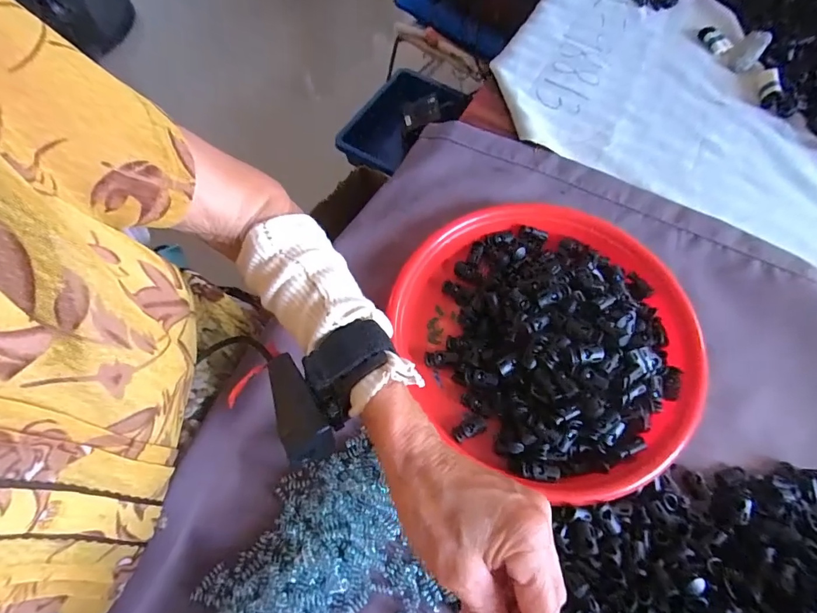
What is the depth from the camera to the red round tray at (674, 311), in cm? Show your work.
Edge pixels: (394, 343), (705, 343)
True size across the view ≈ 26.3 cm
Size in pixels = 705 − 394 = 311 px
Focal length ≈ 430 px
Depth = focal length × true size ÷ size in pixels = 430 × 26.3 ÷ 311 = 36.4 cm
